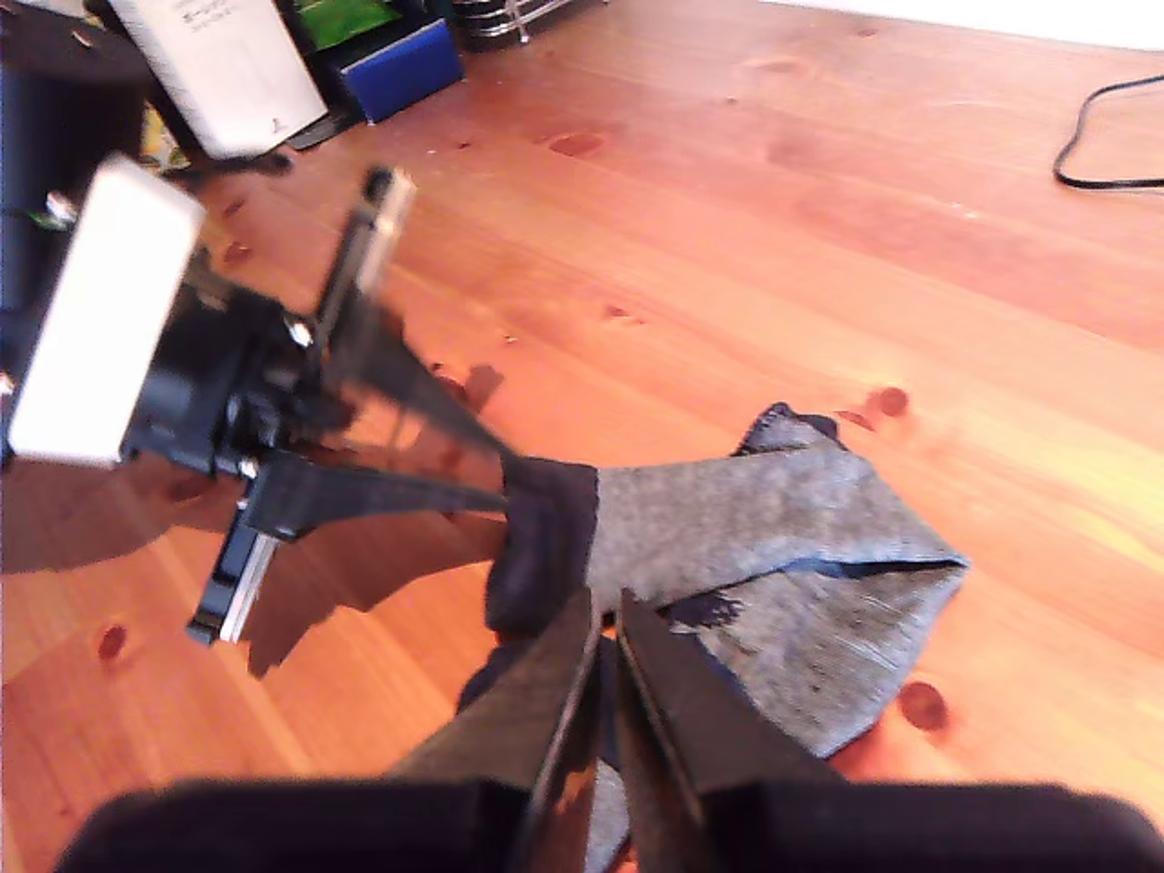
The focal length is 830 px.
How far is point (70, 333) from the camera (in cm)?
19.2
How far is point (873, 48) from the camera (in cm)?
55.5
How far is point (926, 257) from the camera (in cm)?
39.3
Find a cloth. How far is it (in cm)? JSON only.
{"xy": [777, 550], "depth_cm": 27.9}
